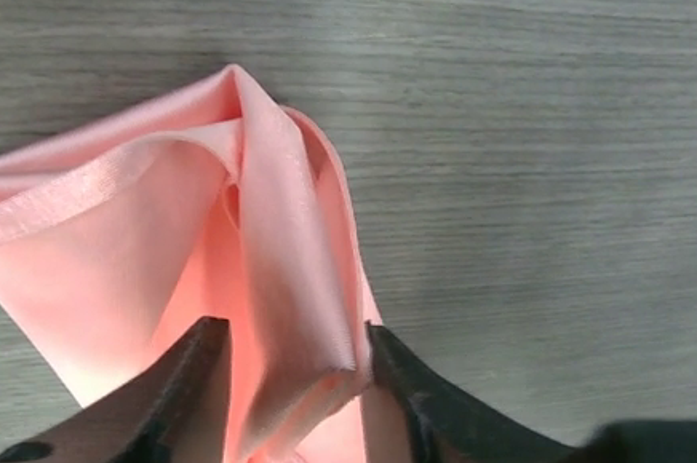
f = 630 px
sideways alignment to the cloth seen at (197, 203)	Left: 0.023 m.
